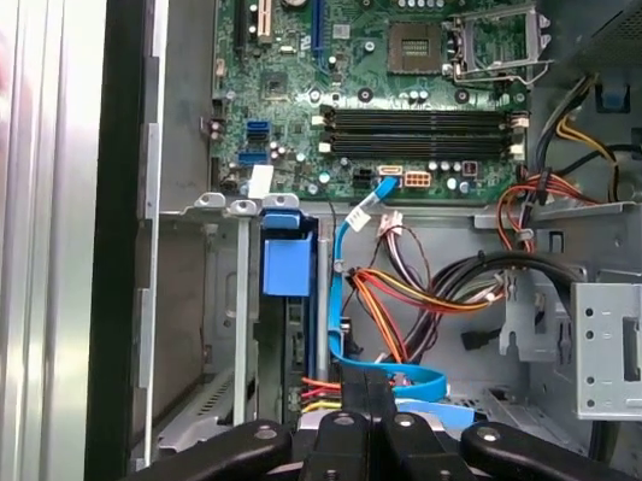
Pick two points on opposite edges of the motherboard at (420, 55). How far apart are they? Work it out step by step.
Physical size ~ 24.9 cm
Endpoints: (215, 50), (536, 58)
Size in the image = sqrt((536 - 215)**2 + (58 - 50)**2) = 321 px
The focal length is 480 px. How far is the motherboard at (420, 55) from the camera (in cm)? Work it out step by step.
Distance from the camera = focal length * physical size / size in the image = 480 * 24.9 / 321 = 37.2 cm
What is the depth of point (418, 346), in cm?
31.1
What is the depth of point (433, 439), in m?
0.103
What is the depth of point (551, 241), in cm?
36.7
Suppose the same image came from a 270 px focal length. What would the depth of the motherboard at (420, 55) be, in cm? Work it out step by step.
Distance from the camera = focal length * physical size / size in the image = 270 * 24.9 / 321 = 20.9 cm
